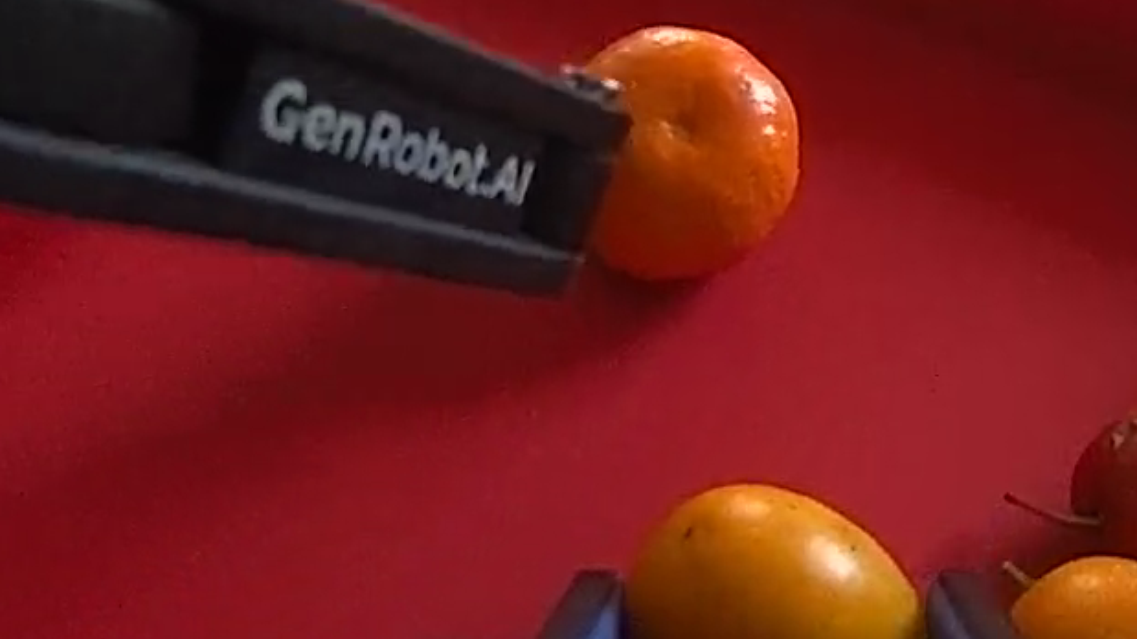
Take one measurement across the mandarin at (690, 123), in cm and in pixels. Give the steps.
Actual size ≈ 3.9 cm
Opposite edges: (684, 28), (702, 279)
Size in the image = √((702 − 684)² + (279 − 28)²) = 252 px
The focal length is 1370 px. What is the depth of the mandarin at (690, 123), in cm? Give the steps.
Depth = focal length × actual size / size in the image = 1370 × 3.9 / 252 = 21.2 cm
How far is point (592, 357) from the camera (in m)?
0.209
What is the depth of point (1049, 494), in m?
0.199
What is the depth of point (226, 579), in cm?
18.1
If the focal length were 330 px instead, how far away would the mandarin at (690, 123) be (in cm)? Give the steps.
Depth = focal length × actual size / size in the image = 330 × 3.9 / 252 = 5.1 cm
